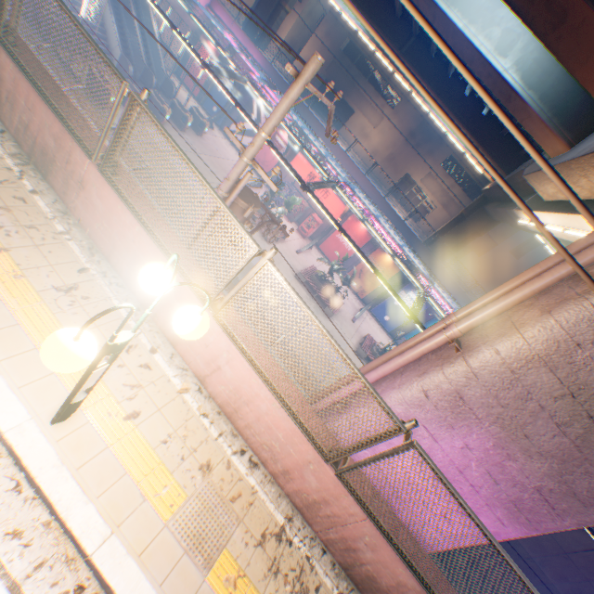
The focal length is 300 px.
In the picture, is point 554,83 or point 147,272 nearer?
point 147,272

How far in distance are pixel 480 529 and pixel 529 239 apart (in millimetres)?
71758

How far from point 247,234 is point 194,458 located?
2.87m

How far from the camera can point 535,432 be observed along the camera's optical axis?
13.8 ft

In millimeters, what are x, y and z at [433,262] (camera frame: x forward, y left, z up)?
(23828, -10983, 2792)

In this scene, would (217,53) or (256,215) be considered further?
(217,53)

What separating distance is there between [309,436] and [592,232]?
4760 millimetres

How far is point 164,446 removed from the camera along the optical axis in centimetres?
360

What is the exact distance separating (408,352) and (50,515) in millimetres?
4935

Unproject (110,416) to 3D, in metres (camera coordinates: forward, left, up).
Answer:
(3.41, 2.13, -1.37)

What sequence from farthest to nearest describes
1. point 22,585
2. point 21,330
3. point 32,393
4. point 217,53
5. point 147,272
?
point 217,53 → point 21,330 → point 32,393 → point 22,585 → point 147,272

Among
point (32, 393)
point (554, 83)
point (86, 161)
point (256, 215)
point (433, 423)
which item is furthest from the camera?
point (256, 215)

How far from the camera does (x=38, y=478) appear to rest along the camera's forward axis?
108 inches

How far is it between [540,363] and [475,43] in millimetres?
12157

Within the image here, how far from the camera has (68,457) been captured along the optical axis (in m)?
2.96

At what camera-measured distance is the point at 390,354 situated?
19.0ft

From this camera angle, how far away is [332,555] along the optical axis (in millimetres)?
4211

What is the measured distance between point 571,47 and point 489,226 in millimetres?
26193

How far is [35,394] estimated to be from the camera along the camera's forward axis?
3.07 metres

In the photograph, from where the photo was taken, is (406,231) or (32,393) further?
(406,231)

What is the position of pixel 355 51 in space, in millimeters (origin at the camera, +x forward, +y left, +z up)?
(40750, -7959, 33682)

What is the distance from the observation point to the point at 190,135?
23516mm

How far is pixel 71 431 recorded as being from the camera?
10.2 feet
